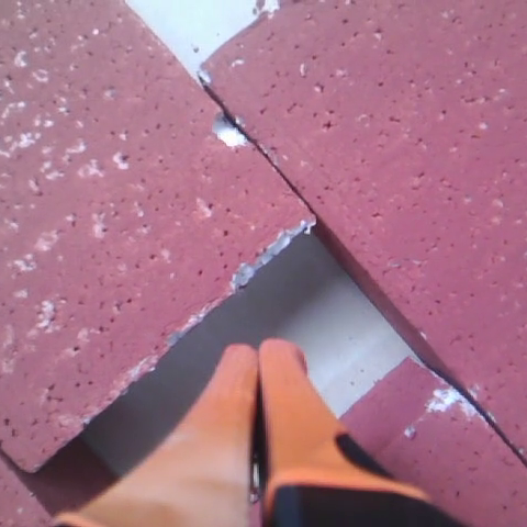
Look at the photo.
Operator: Would you say the brick at (88, 219) is left or right of the gripper? Reply in plain English.
Robot: Left, as far as I can tell.
Operator: How far to go forward till I'm level with the brick at (88, 219), in centimetres? Reply in plain English.
Robot: I'd say 6.0cm.
